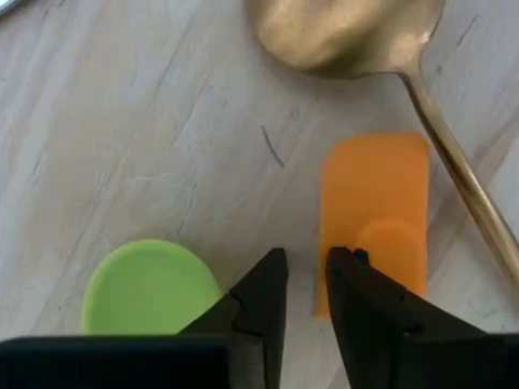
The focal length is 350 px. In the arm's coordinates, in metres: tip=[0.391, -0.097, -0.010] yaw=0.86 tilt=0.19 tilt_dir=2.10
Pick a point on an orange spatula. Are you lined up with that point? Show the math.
Orange spatula: at (376, 220)
Spot straight below the gripper: (301, 259)
Offset right in the picture: about 0.019 m
Offset up in the picture: about 0.014 m
Picture right, in the arm's axes = (cos(yaw), sin(yaw)) = (cos(0.86), sin(0.86)) = (0.652, 0.758)
Picture up, in the arm's axes = (-sin(yaw), cos(yaw)) = (-0.758, 0.652)
Move = offset right * picture right + offset up * picture up = 0.019 * (0.652, 0.758) + 0.014 * (-0.758, 0.652) = (0.002, 0.024) m
New position = tip + move = (0.391, -0.097) + (0.002, 0.024) = (0.393, -0.073) m
Length of the move = sqrt(0.002^2 + 0.024^2) = 0.024 m
Lined up (within 0.02 m)? 0.024 >= 0.02, so no
